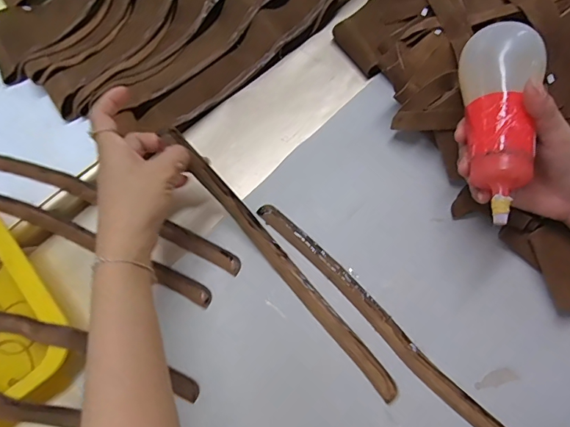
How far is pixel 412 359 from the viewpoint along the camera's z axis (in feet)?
1.252

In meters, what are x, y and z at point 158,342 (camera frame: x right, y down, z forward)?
(-0.089, 0.091, 0.312)

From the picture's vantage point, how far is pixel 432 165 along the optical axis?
17.39 inches

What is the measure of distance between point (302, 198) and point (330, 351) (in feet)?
0.504

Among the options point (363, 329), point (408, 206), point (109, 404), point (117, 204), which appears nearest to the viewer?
point (109, 404)

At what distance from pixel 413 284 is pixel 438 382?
3.49 inches

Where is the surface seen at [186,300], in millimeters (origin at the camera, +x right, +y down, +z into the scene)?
(-93, 83, 422)

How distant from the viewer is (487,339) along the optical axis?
38.5 centimetres

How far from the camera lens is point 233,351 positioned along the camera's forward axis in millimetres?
405

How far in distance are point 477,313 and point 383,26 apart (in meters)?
0.322

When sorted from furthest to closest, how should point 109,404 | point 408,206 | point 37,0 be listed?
point 37,0
point 408,206
point 109,404

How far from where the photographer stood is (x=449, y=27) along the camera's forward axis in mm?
444

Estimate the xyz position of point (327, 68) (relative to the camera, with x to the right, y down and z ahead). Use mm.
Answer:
(49, -164, 502)

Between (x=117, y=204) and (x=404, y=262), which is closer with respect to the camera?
(x=117, y=204)

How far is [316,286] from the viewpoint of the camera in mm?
416

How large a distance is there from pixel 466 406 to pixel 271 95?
36.9 cm

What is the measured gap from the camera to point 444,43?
1.439 feet

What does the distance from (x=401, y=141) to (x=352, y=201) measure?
0.278 feet

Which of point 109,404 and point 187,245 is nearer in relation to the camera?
point 109,404

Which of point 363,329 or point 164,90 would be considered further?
point 164,90

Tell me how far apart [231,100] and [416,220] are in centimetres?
24.2

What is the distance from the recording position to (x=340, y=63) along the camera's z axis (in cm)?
50.2

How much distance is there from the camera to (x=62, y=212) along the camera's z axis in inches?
18.51
